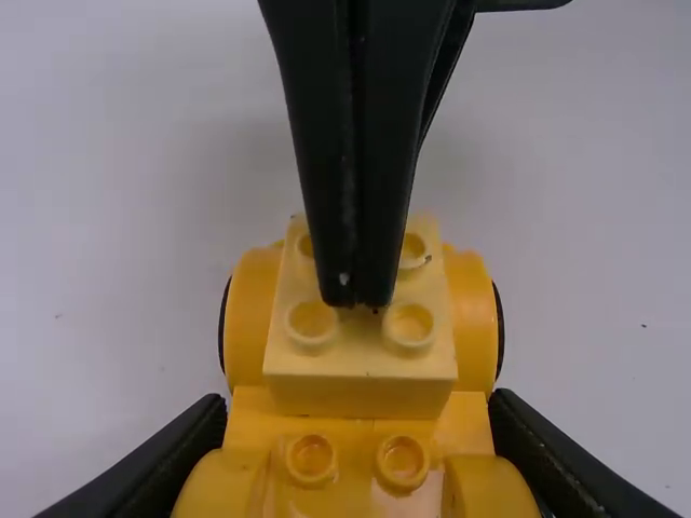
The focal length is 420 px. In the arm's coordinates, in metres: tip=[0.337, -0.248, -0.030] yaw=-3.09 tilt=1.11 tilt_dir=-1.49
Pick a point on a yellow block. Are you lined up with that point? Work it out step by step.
Yellow block: pixel (356, 362)
Going straight down, the gripper lands at: (356, 415)
Error right in the picture ≈ 0.001 m
Error up in the picture ≈ 0.000 m
Picture right, in the arm's axes = (cos(yaw), sin(yaw)) = (cos(-3.09), sin(-3.09)) = (-0.999, -0.052)
Picture up, in the arm's axes = (-sin(yaw), cos(yaw)) = (0.052, -0.999)
Move = error right · picture right + error up · picture up = 0.001 · (-0.999, -0.052) + 0.000 · (0.052, -0.999) = (-0.001, 0.000) m
Goal = tip + move = (0.337, -0.248) + (-0.001, 0.000) = (0.336, -0.248) m
Distance to move = √((-0.001)² + 0.000²) = 0.001 m
Lined up (within 0.02 m)? 0.001 < 0.02, so yes
